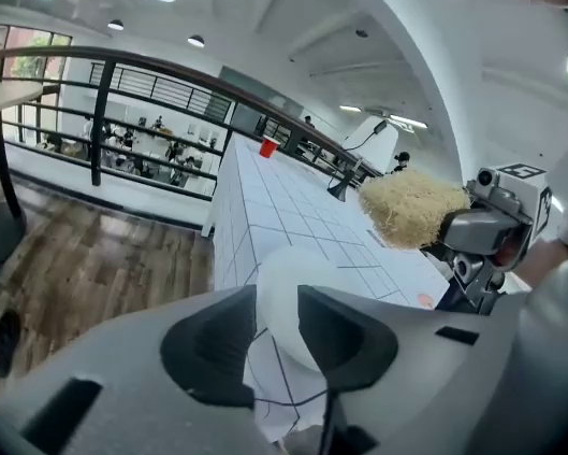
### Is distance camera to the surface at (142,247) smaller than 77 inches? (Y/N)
Y.

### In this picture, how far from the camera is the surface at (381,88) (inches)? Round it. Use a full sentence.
The estimated depth of the surface at (381,88) from the camera is 127 inches.

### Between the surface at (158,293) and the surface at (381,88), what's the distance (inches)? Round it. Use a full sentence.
The distance of the surface at (158,293) from the surface at (381,88) is about 236 inches.

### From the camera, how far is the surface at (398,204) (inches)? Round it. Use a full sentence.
The camera is separated from the surface at (398,204) by 4 inches.

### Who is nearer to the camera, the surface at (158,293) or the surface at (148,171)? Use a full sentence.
In this photo, of the surface at (158,293) and the surface at (148,171), the one closer to the camera is the surface at (158,293).

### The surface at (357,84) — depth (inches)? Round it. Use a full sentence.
The z-distance from the camera to the surface at (357,84) is 145 inches.

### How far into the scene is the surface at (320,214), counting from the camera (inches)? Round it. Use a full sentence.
The scene depth at the surface at (320,214) is 17 inches.

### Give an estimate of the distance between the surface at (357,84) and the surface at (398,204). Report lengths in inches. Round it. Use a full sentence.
As the crow flies, the surface at (357,84) to the surface at (398,204) is 239 inches.

